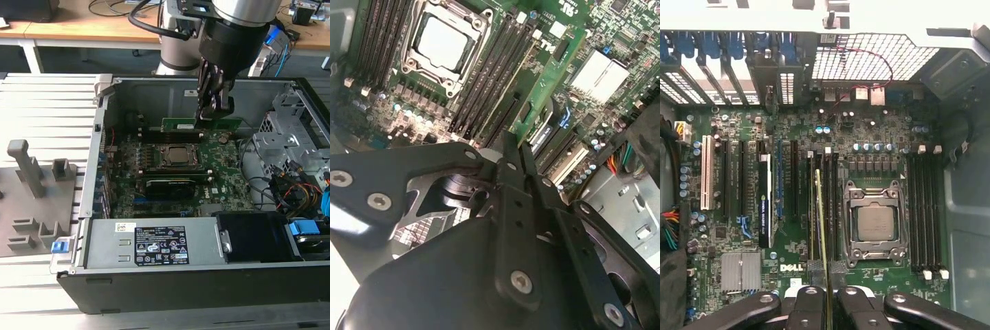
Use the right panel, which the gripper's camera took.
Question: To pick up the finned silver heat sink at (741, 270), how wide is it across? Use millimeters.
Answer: That'd be about 45mm.

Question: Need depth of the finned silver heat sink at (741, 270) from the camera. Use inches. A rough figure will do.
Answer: Looks like 12in.

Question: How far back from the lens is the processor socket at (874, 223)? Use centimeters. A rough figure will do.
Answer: Looks like 32cm.

